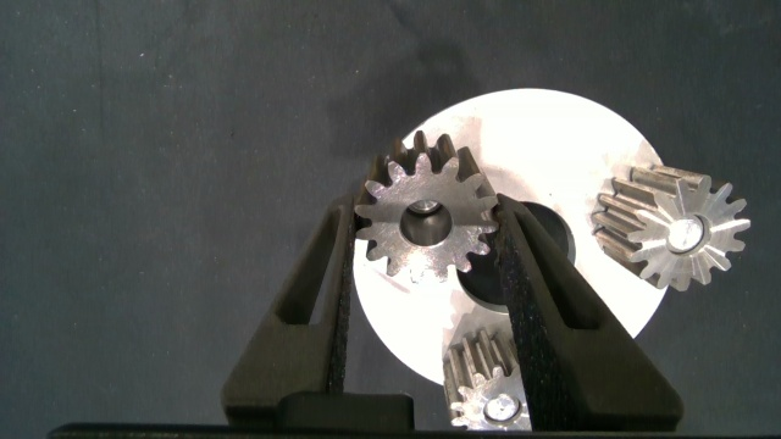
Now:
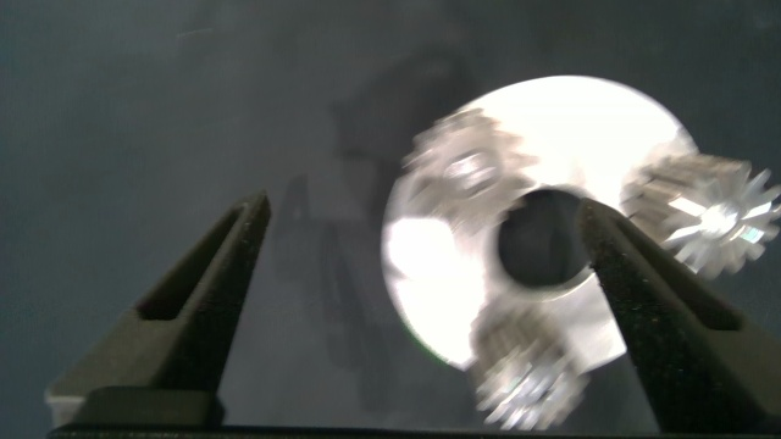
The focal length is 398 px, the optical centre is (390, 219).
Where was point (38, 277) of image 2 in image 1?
out of view
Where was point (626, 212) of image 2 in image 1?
[593, 226]
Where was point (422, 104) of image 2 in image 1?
[379, 119]
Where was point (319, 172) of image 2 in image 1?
[274, 191]
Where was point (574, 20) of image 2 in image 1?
[531, 30]
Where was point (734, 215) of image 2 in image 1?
[699, 228]
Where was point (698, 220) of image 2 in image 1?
[664, 233]
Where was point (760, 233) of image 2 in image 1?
[727, 247]
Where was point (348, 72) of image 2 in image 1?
[300, 88]
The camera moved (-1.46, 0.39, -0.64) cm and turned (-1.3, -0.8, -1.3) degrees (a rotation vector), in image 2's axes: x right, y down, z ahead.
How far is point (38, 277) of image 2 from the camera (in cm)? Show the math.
In image 1: out of view, so can't triangulate
Depth by eye: about 18.3 cm
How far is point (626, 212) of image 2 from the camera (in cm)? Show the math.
In image 1: (593, 226)
Lens distortion: small
With the camera's turn undone = (593, 226) rotated by (1.3, 0.8, 1.3) degrees = (600, 222)
Disparity in x = 600 - 626 = -26 px
Pixels from centre = 600 - 390 = 210 px
Depth = (focal length * move right - pixels from centre * move ahead) / disparity = (398 * (-1.46) - 210 * (-0.64)) / (-26) = (-581.08 - (-134.4)) / (-26) = -446.68 / (-26) = 17.2 cm
